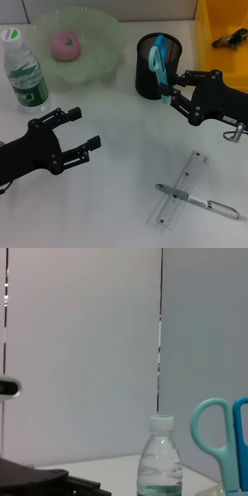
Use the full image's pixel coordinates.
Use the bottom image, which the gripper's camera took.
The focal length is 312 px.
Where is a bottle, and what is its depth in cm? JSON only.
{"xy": [160, 465], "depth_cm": 39.5}
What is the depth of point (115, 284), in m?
0.839
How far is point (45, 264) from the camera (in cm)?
75.8
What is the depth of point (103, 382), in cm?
83.4
